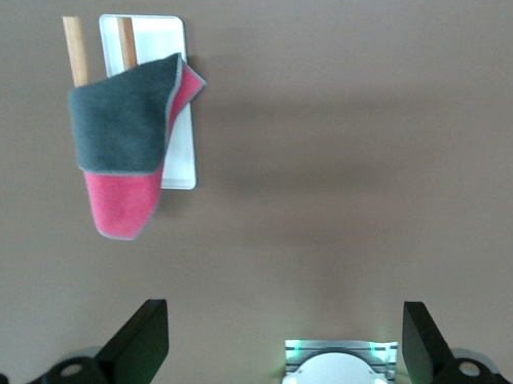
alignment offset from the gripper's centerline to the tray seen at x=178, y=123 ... left 17.4 cm; up 7.6 cm
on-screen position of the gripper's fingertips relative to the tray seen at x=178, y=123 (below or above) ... below
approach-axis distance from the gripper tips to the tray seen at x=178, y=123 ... 38.6 cm
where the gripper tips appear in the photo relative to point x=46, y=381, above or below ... above
